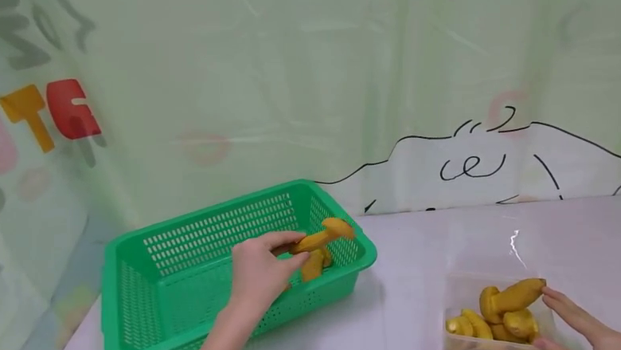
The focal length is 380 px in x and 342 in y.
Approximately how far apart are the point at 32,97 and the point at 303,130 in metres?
0.377

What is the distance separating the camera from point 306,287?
0.465 m

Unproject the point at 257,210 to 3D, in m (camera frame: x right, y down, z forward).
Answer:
(-0.093, 0.071, 0.694)

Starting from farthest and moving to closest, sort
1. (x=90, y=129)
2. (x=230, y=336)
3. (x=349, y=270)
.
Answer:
(x=90, y=129), (x=349, y=270), (x=230, y=336)

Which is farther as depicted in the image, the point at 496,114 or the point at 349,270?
the point at 496,114

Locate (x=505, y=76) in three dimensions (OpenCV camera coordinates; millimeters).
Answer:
(281, -156, 529)

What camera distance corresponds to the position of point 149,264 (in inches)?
25.61

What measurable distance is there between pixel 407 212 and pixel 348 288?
236 millimetres

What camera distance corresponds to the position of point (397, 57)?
0.538 meters

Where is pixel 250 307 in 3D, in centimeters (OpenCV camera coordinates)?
(-6.2, 15.1, 39.5)

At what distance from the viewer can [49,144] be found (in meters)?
0.591

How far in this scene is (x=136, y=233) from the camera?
62.3 cm

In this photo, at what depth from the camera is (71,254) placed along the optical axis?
612mm

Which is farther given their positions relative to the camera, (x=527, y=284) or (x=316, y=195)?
(x=316, y=195)

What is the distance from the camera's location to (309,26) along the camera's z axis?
51.3cm

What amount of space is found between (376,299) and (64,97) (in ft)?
1.898

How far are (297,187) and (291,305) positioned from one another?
25.4cm

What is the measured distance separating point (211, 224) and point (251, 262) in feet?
0.958

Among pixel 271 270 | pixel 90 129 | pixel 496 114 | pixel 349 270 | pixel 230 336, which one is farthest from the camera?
pixel 90 129

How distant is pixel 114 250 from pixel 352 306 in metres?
0.369

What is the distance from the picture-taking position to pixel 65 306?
59.3 cm

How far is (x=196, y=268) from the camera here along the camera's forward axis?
68.7 centimetres
